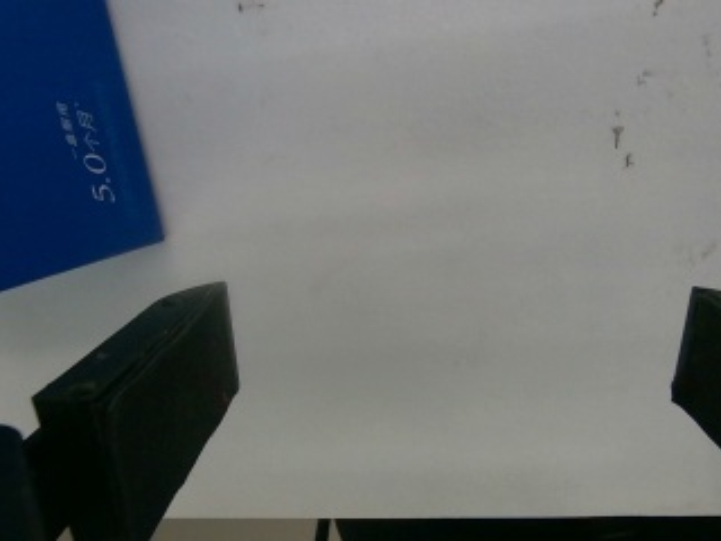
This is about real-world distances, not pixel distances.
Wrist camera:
**Question:** Work out how far point x=235, y=472 is from point x=710, y=246. Reply in plain English.
**Answer:** Straight line: 22.6 cm.

**Question:** From where the camera is, is point x=710, y=246 the more distant one compared to point x=21, y=282?
**Answer:** Yep

**Question:** Depth estimate for point x=235, y=472, please. Reply in plain English.
**Answer:** I'd estimate 23.7 cm.

**Question:** What's the camera's distance to point x=584, y=494? Reply in plain English.
**Answer:** Around 20.5 cm.

**Question:** I'd like the distance from the camera to point x=641, y=273. Reply in plain English.
**Answer:** Roughly 17.7 cm.

